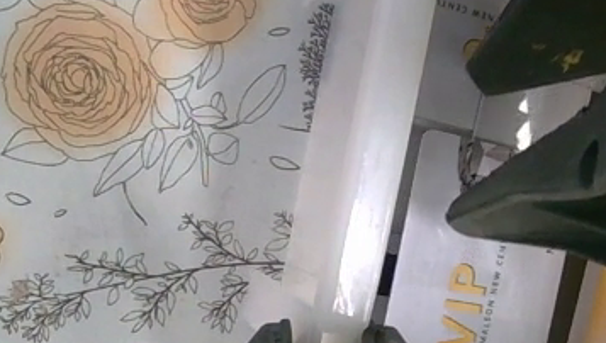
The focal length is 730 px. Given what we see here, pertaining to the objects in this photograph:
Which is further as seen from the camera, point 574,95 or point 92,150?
point 574,95

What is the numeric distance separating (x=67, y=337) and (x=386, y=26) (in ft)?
0.397

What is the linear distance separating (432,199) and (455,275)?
0.025m

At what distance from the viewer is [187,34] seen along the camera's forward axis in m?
0.207

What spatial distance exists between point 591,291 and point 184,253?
0.431 ft

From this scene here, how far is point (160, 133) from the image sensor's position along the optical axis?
20.5 centimetres

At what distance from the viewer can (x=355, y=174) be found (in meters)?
0.139

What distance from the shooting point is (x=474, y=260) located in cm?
22.3

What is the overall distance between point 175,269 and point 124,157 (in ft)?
0.111

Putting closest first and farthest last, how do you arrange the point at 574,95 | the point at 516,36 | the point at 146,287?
the point at 516,36 < the point at 146,287 < the point at 574,95

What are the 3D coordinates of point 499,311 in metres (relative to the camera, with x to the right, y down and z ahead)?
(0.063, 0.045, 0.226)

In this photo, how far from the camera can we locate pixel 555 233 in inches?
6.49

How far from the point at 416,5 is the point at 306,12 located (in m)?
0.075

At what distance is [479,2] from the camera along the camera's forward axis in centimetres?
22.1

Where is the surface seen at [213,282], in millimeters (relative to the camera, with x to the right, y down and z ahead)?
(-25, 32, 207)

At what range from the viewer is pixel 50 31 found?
0.652ft

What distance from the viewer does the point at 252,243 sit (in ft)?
0.691

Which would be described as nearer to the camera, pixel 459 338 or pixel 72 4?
pixel 72 4

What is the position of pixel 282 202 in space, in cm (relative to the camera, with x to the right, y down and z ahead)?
(-0.6, 1.0, 21.3)

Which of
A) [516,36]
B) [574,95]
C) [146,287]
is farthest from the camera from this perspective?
[574,95]

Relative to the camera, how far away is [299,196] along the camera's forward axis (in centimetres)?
21.3

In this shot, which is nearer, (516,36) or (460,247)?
(516,36)

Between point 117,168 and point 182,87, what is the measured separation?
0.029m
